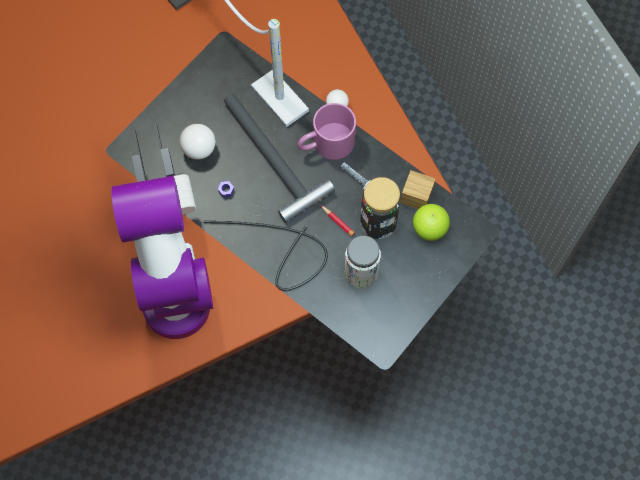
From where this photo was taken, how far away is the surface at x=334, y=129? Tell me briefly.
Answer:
About 2.05m from the camera.
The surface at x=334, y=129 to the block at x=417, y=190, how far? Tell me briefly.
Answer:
~0.21m
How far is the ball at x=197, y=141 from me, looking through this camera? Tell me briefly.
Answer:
It's about 1.98m away.
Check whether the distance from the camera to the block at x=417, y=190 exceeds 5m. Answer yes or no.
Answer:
No
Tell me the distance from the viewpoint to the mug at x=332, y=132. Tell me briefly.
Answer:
I'd estimate 2.05m.
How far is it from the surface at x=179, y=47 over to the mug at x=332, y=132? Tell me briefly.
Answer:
About 0.36m, straight-line.
